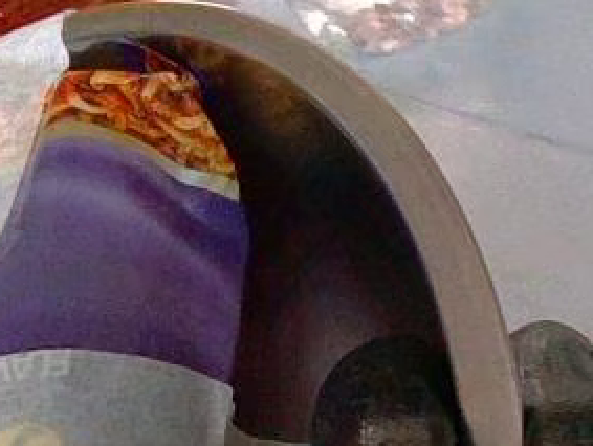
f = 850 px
From where the picture was taken, the surface at (9, 342) is about 10.3 cm away.
From where the picture was taken, the purple snack packet at pixel (97, 269) is about 11.0 cm away.
From where the picture was taken, the surface at (17, 310) is about 10.6 cm away.
From where the picture was taken, the surface at (38, 195) is about 11.8 cm away.
From where the picture was taken, the surface at (126, 359) is about 10.3 cm away.
